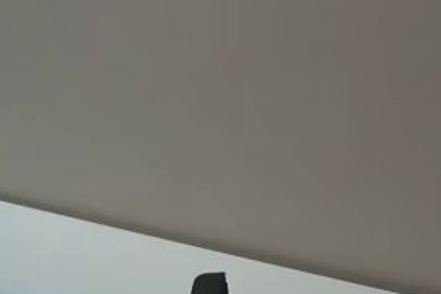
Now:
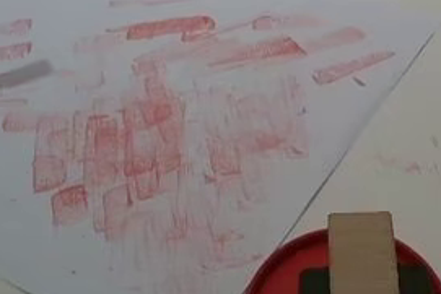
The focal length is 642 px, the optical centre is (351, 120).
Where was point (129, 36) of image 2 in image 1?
out of view
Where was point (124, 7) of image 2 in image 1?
out of view
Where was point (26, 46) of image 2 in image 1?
out of view
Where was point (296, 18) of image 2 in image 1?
out of view
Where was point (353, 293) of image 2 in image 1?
out of view
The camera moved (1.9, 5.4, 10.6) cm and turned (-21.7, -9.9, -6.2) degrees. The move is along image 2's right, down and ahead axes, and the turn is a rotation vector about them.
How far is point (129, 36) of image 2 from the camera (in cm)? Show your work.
In image 1: out of view, so can't triangulate
Estimated depth ≈ 30.8 cm
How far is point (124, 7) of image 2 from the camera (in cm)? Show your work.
In image 1: out of view, so can't triangulate
Estimated depth ≈ 32.4 cm
